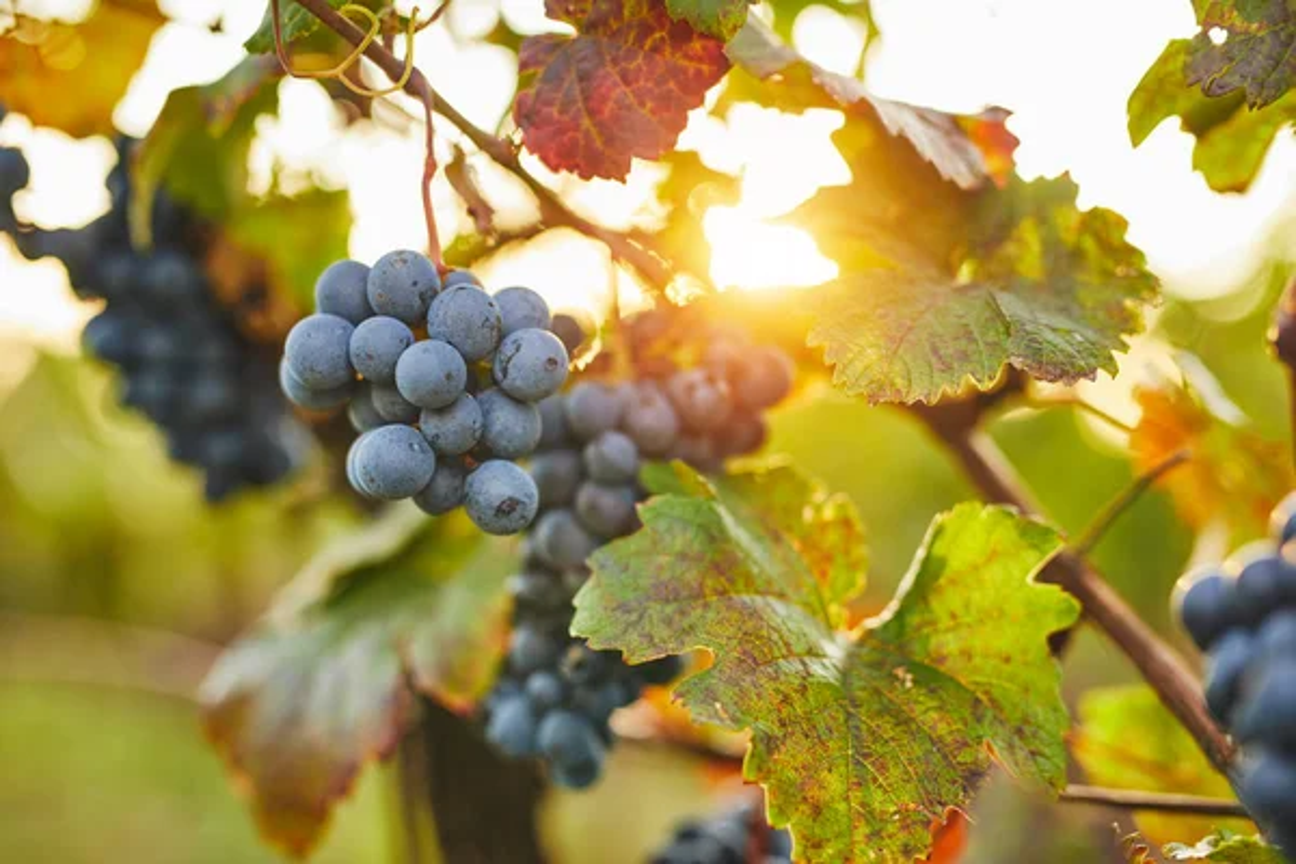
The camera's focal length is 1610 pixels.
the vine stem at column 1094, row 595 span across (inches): 0.3
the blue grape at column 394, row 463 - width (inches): 0.6
